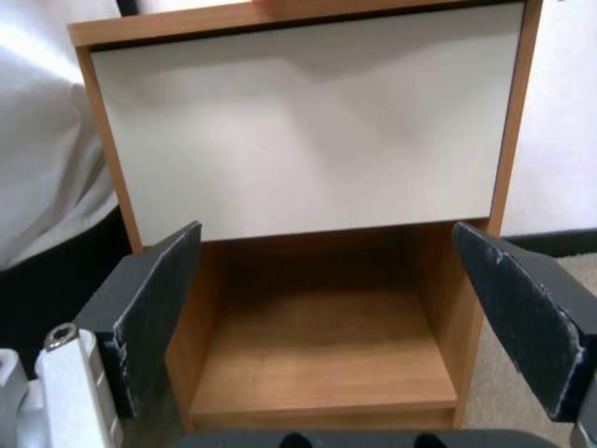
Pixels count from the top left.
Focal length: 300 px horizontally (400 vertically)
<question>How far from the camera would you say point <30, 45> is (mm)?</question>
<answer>About 282 mm.</answer>
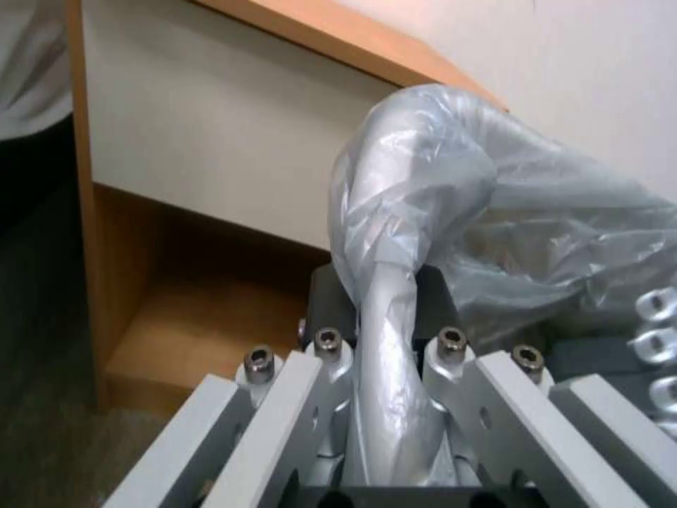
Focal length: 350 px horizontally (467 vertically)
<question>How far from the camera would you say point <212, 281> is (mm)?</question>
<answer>About 608 mm.</answer>
